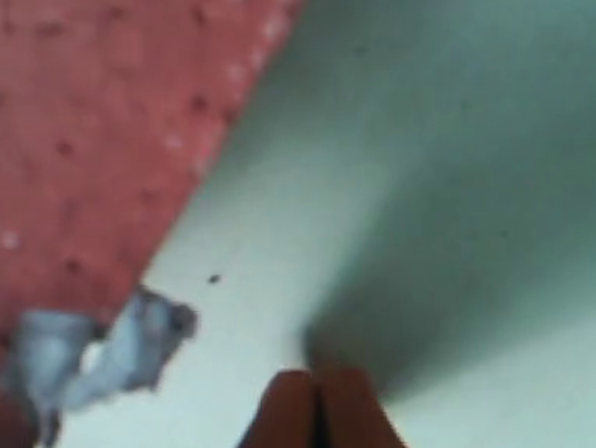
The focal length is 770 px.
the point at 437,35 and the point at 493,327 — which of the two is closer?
the point at 437,35

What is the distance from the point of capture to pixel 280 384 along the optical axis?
0.109 metres

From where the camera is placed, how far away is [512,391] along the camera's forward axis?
0.136 m

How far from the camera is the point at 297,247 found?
0.393 ft

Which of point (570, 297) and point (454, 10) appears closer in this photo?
point (454, 10)

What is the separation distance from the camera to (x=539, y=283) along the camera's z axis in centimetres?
12.5

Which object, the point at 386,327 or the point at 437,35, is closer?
the point at 437,35

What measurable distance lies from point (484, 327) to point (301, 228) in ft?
0.119

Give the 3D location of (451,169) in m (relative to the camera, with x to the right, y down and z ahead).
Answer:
(0.023, -0.008, 0.115)

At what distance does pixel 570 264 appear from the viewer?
0.406ft

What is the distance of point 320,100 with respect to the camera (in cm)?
10.9

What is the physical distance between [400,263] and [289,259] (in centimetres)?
1.8

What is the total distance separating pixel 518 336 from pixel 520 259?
0.015 m

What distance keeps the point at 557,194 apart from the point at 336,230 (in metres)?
0.034

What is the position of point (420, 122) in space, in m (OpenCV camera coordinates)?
(0.018, -0.015, 0.111)

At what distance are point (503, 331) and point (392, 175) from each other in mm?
36

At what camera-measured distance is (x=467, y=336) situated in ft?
0.424

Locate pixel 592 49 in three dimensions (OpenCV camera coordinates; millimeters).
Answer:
(41, -24, 107)

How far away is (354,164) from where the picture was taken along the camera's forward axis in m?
0.114

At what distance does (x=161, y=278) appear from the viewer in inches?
4.79

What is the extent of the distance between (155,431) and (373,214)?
2.21 inches
